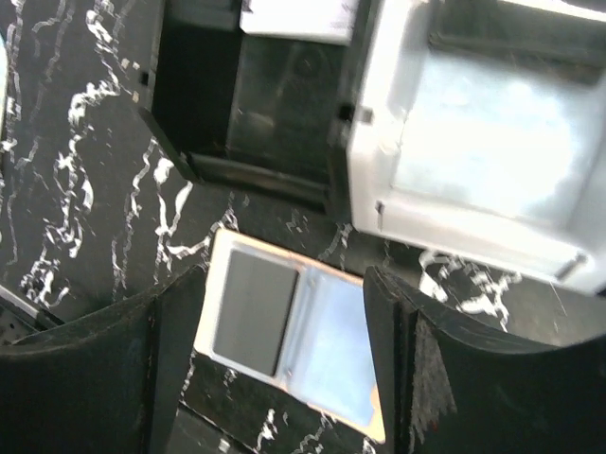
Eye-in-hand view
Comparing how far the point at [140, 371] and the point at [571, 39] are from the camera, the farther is the point at [571, 39].
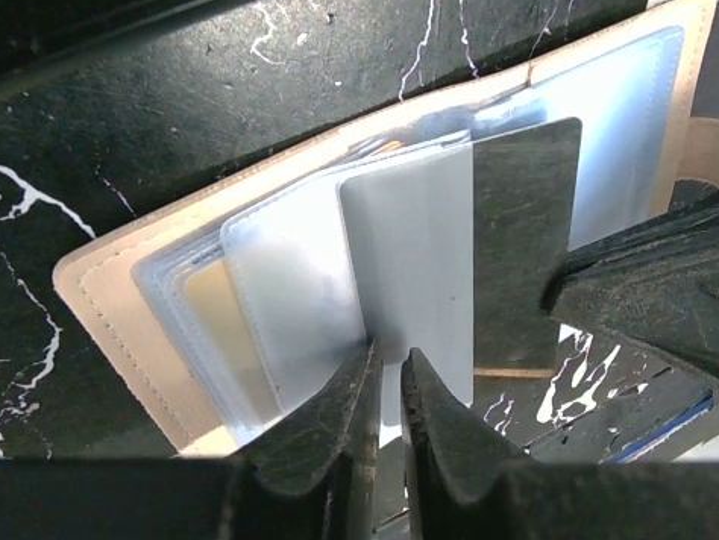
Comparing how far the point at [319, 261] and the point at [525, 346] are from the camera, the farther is the point at [525, 346].
